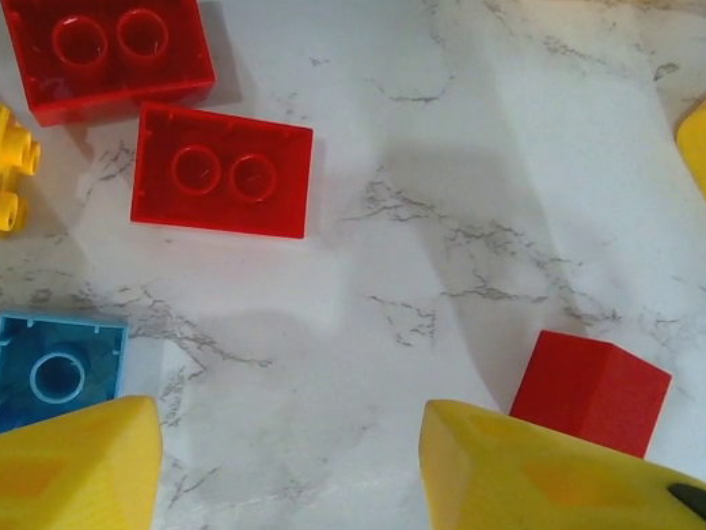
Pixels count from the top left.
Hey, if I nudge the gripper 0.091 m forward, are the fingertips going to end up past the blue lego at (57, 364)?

Yep.

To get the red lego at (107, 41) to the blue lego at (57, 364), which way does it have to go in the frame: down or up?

Down.

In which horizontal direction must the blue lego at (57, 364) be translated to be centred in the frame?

Right.

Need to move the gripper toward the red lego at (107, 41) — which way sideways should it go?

Left.

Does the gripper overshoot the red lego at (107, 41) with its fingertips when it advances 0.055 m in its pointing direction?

Nope.

